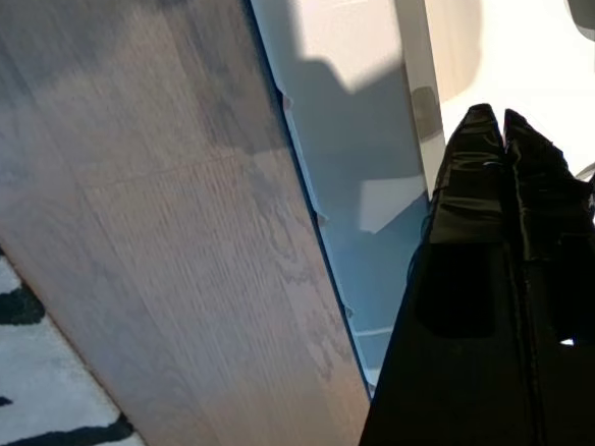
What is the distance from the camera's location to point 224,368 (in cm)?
72.0

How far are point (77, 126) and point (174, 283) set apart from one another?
0.572 feet

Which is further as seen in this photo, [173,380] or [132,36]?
[173,380]

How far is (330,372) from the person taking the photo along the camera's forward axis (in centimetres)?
74.0

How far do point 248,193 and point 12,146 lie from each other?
182mm

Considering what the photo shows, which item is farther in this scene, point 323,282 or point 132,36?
point 323,282

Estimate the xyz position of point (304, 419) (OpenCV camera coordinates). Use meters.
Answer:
(0.012, 0.223, 0.783)

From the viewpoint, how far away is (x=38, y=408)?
2.359 ft

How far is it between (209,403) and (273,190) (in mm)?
278

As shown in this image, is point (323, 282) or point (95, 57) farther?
point (323, 282)

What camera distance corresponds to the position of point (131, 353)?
0.697 m

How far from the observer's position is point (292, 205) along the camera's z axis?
607 mm

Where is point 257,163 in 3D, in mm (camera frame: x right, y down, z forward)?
(-31, -52, 581)

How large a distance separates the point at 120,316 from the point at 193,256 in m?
0.094

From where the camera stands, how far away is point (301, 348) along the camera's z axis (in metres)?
0.715

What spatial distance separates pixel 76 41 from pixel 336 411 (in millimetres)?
487

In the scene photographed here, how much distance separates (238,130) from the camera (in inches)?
22.13

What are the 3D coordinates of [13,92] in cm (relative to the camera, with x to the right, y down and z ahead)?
(-20.5, -9.8, 53.2)

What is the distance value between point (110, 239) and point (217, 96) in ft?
0.543

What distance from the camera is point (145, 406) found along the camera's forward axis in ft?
2.429

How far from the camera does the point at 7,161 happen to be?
563mm
